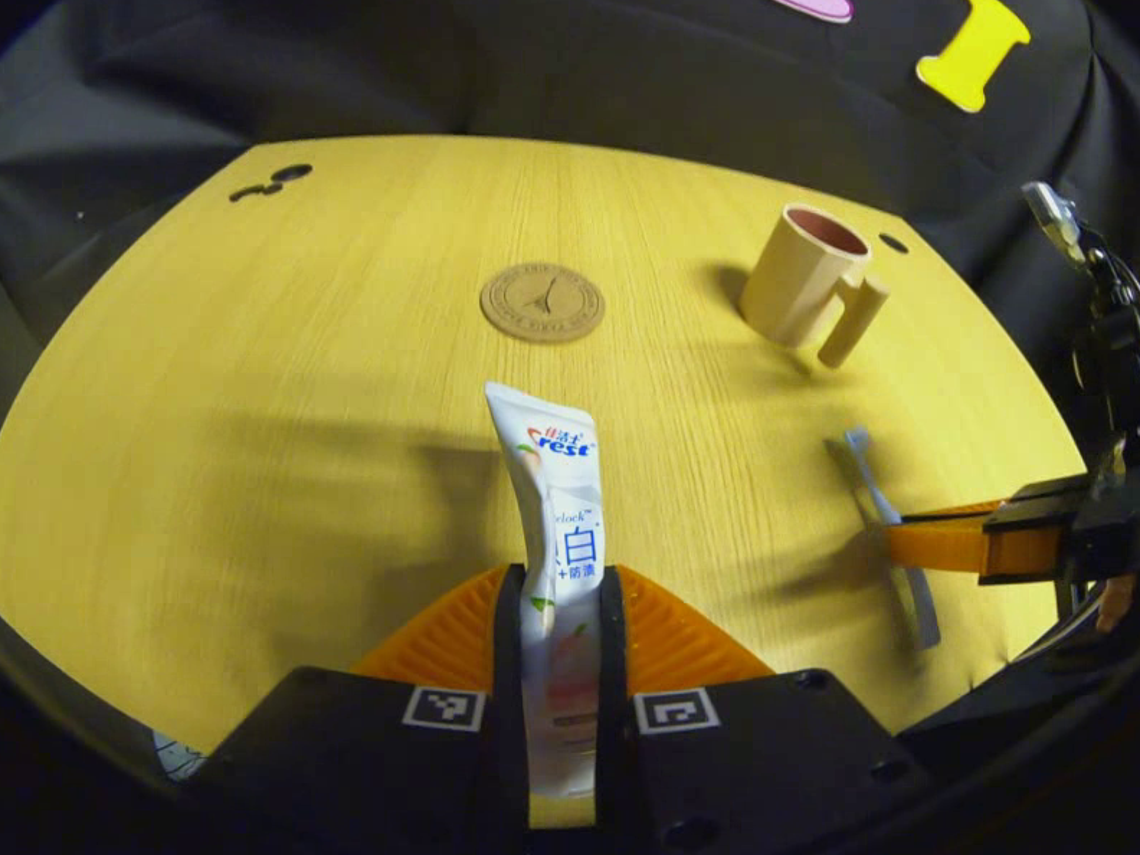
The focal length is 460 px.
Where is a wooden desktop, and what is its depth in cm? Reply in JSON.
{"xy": [267, 419], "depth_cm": 22.7}
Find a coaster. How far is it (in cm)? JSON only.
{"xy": [541, 302], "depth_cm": 32.1}
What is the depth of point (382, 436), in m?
0.24
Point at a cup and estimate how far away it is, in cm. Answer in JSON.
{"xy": [803, 275], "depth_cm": 28.7}
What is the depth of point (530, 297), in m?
0.32
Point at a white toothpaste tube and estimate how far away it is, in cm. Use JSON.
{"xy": [552, 484], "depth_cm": 13.8}
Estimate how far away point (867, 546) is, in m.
0.22
